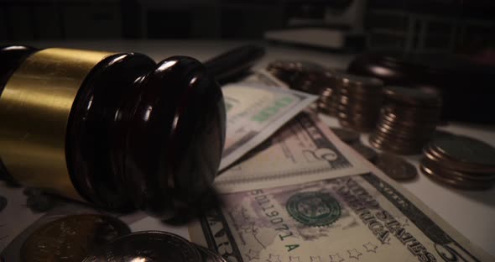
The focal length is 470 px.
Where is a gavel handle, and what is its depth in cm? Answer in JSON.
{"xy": [233, 62], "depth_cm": 35.9}
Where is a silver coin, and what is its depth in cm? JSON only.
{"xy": [396, 167], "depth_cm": 24.9}
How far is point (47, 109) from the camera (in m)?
0.17
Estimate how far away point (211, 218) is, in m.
0.20
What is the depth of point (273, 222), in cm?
19.9
